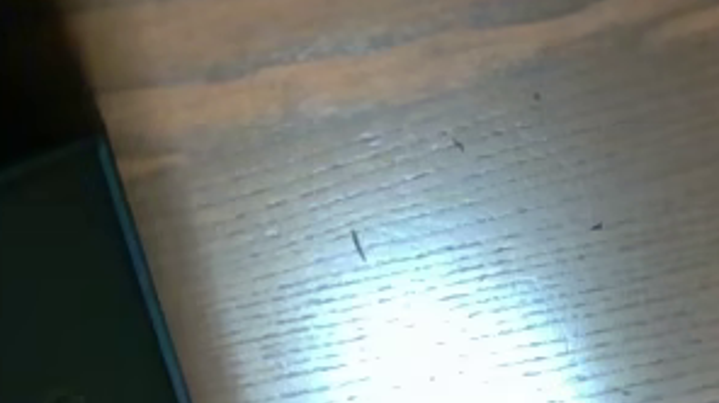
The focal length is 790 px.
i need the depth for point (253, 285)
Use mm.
I'd say 254 millimetres.
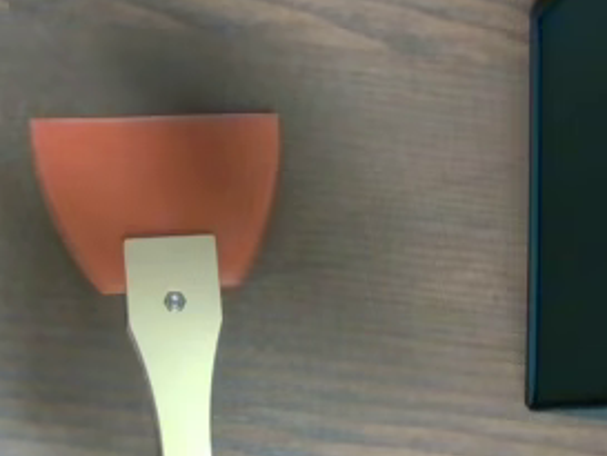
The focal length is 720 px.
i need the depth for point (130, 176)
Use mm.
I'd say 271 millimetres.
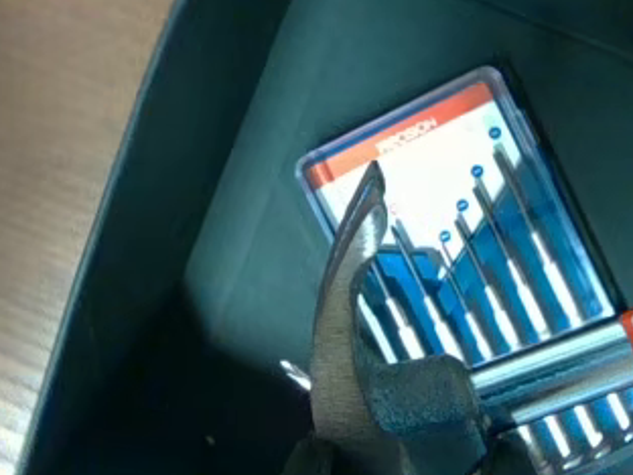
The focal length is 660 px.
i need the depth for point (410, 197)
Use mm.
I'd say 215 millimetres.
